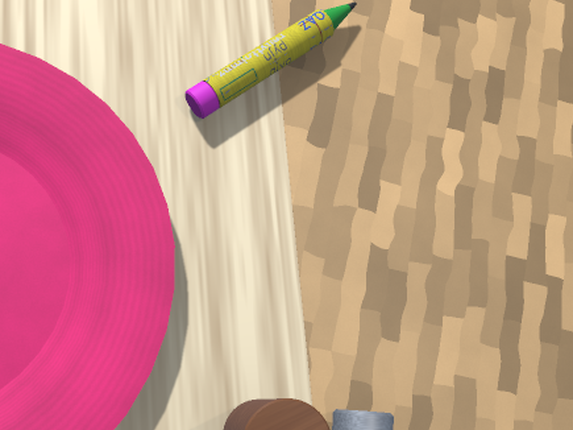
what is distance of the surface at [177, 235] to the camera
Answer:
Depth: 33.9cm.
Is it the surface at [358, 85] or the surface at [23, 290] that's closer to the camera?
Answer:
The surface at [23, 290] is closer to the camera.
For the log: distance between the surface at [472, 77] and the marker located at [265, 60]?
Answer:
Somewhere around 13.6cm.
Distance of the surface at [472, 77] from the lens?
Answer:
I'd say 40.2cm.
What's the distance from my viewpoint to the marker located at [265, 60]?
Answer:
I'd estimate 35.9cm.
